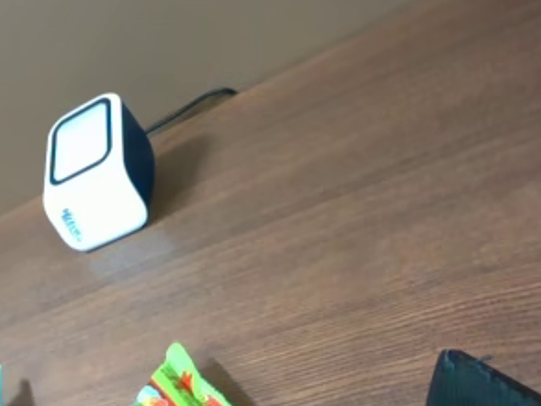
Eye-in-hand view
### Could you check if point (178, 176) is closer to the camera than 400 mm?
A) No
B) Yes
A

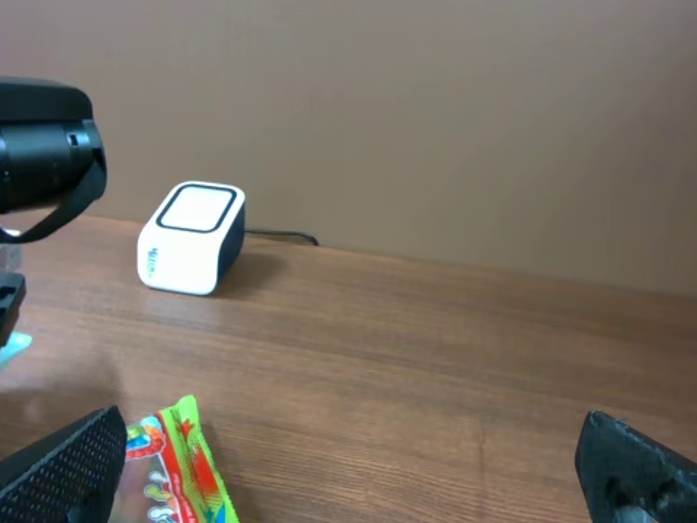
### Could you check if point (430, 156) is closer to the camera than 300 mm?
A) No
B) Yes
A

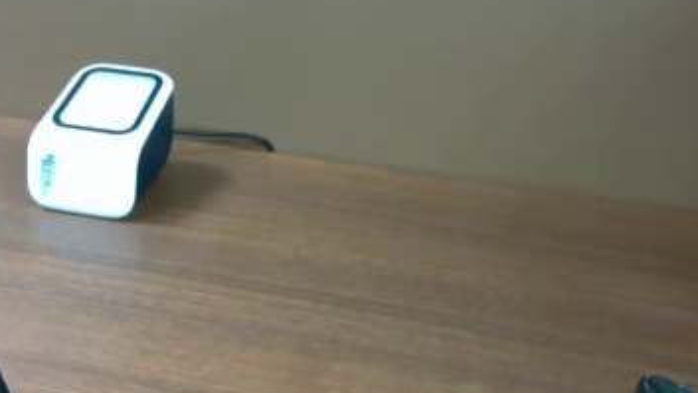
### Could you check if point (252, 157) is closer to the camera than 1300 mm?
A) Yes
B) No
A

